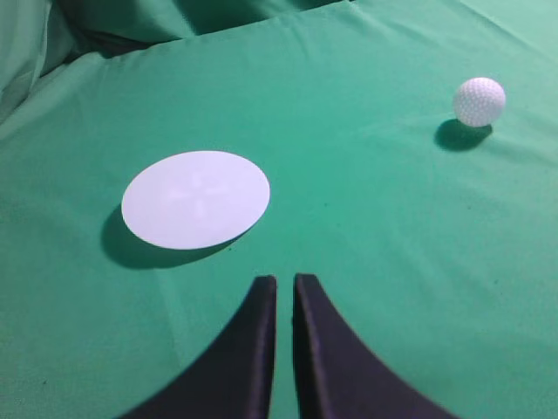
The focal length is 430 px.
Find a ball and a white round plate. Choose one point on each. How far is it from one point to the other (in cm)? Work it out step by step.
Ball: at (479, 100), depth ≈ 34.6 cm
White round plate: at (196, 200), depth ≈ 34.8 cm
Difference across the image ≈ 24.1 cm
Depth difference = 34.8 - 34.6 = 0.2 cm
Straight-line distance = sqrt(difference across the image^2 + depth difference^2) = sqrt(24.1^2 + 0.2^2) = 24.1 cm
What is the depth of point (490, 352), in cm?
22.5
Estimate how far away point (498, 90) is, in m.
0.350
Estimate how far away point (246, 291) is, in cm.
27.9
